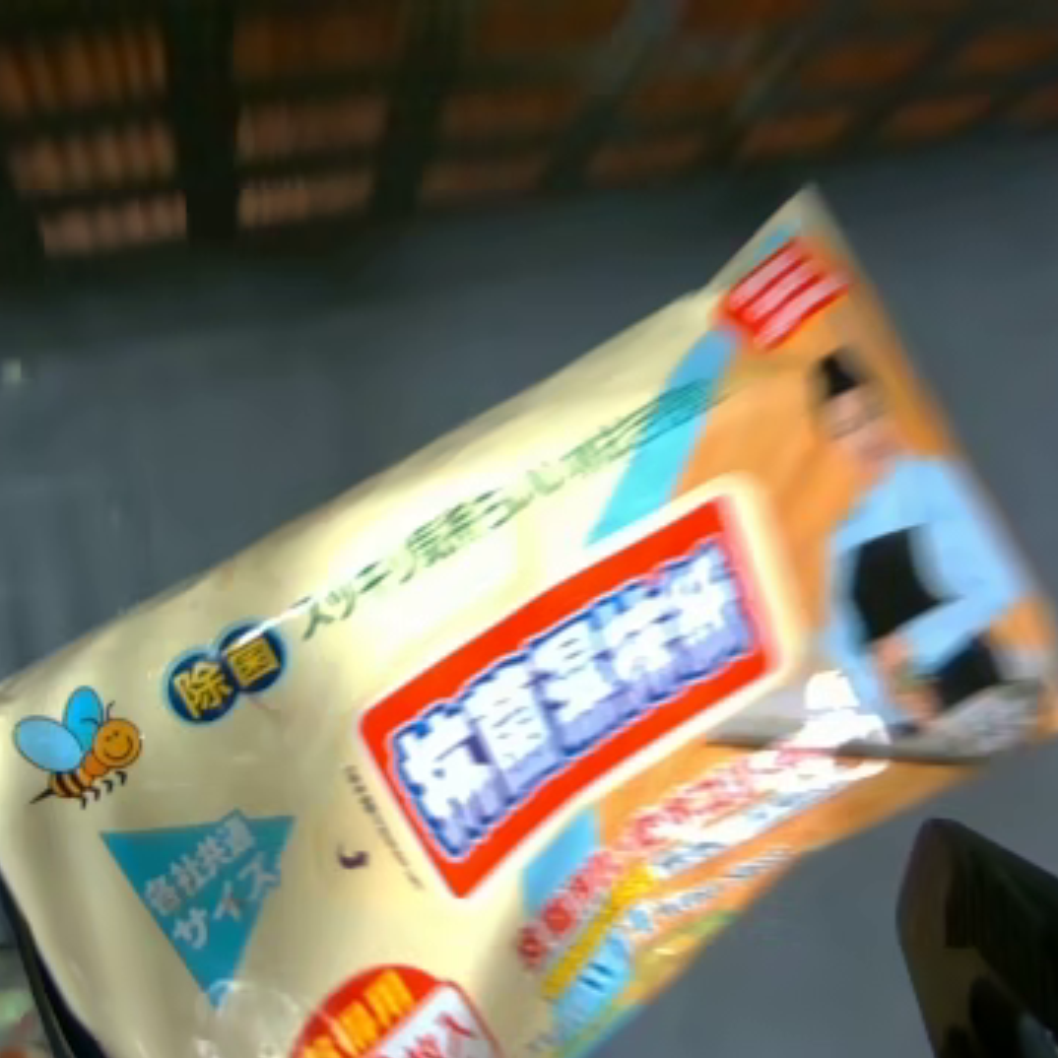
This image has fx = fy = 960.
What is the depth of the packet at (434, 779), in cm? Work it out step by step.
Actual span: about 19.2 cm
Edge pixels: (65, 1004), (959, 461)
Span in pixels = sqrt((959 - 65)^2 + (1004 - 461)^2) = 1046 px
Depth = focal length * actual span / span in pixels = 960 * 19.2 / 1046 = 17.6 cm
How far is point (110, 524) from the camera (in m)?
0.20
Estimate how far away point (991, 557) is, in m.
0.20
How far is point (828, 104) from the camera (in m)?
0.19
